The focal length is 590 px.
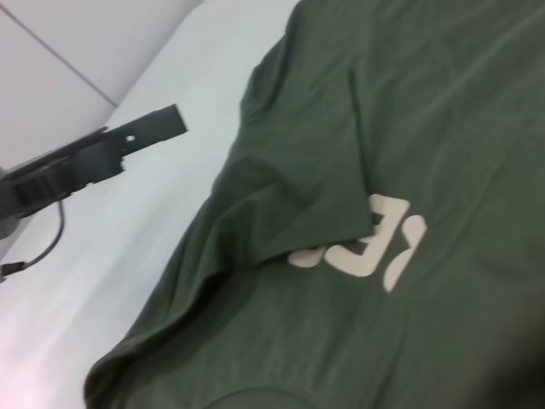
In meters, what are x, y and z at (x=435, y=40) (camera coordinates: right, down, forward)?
(0.114, -0.115, 0.415)

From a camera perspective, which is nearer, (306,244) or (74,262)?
(306,244)

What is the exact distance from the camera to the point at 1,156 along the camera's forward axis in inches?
32.00

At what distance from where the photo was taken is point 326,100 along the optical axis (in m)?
0.46

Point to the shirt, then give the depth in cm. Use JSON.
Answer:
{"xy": [452, 98], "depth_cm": 36.6}

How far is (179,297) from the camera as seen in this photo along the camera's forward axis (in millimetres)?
410

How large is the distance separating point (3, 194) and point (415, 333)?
25.0 cm

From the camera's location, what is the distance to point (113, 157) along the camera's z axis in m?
0.35

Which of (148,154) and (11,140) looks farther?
(11,140)

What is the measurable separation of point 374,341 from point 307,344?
0.04m

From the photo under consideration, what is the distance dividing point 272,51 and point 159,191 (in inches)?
6.95

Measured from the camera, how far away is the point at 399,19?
1.519 ft

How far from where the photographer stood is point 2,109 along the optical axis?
2.643 ft

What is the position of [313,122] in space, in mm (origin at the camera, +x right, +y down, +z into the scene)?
(32, -63, 451)

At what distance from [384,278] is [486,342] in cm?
7.2

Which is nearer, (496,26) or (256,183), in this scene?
(496,26)

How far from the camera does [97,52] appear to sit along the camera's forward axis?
0.86m

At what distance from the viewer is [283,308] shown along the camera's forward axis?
35.4cm
